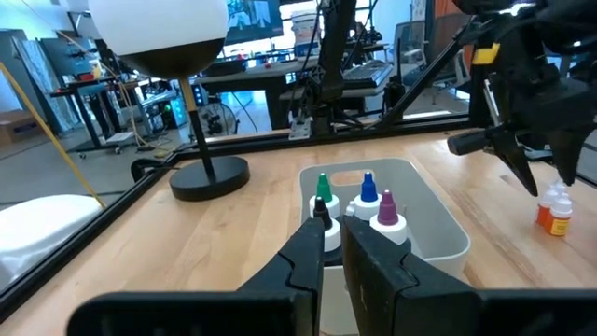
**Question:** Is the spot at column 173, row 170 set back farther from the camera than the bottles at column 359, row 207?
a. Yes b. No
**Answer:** a. Yes

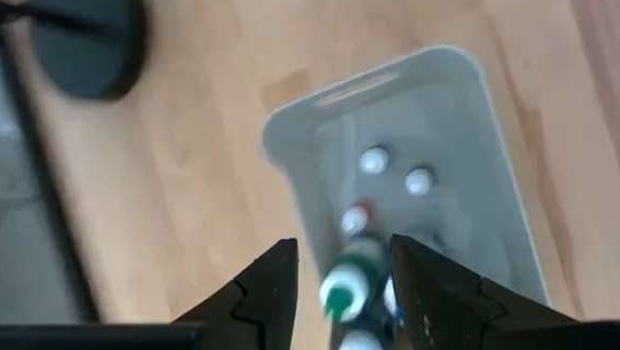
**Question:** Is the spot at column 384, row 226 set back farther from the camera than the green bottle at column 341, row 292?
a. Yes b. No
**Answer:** a. Yes

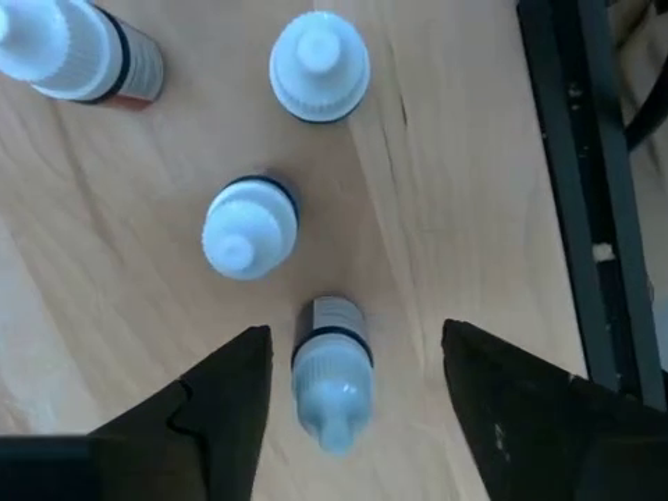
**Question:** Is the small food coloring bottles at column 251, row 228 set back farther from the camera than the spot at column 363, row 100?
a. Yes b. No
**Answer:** b. No

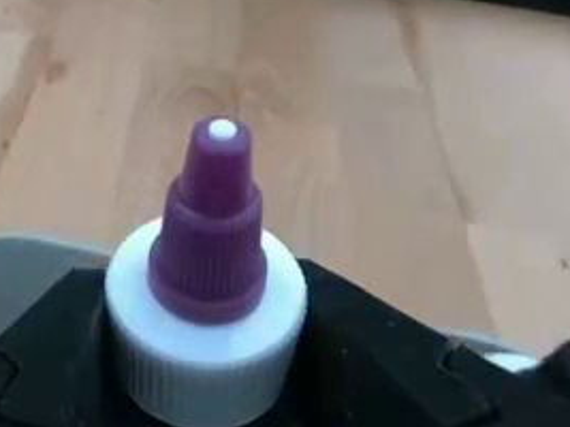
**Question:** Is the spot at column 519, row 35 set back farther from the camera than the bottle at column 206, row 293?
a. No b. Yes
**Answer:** b. Yes

